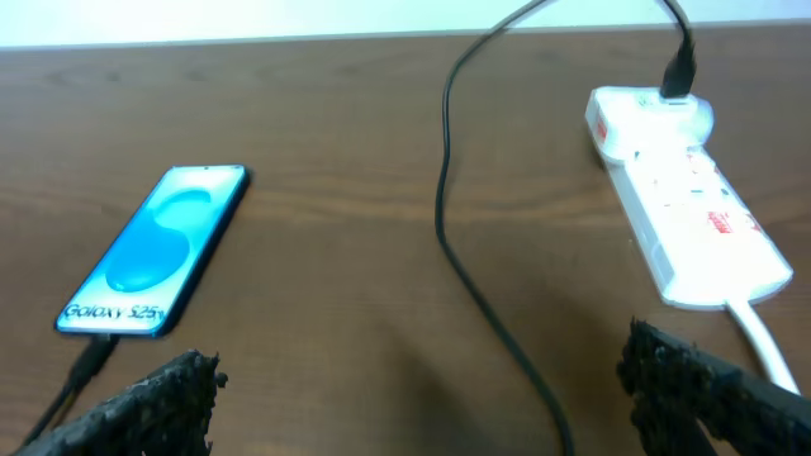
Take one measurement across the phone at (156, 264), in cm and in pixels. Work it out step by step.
True size ≈ 15.7 cm
Endpoints: (105, 334), (232, 165)
Size in pixels = sqrt((232 - 105)^2 + (334 - 165)^2) = 211 px
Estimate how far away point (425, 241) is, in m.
0.285
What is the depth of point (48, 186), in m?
0.363
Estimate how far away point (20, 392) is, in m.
0.229
